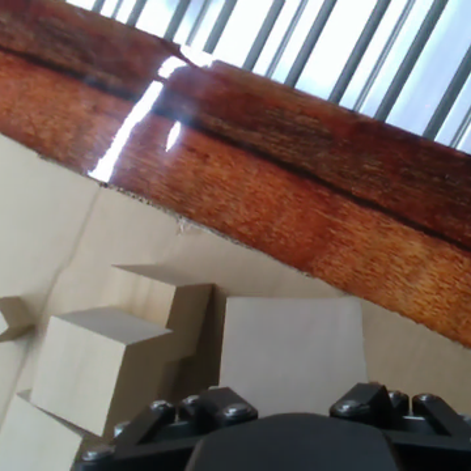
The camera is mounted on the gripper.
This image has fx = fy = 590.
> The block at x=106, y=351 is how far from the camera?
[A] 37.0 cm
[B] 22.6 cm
A
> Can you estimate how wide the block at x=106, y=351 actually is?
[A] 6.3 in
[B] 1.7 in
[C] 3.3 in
C
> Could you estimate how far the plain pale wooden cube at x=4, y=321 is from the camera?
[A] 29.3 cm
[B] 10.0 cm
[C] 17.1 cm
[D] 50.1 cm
D
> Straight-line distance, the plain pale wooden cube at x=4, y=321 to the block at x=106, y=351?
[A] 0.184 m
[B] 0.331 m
A
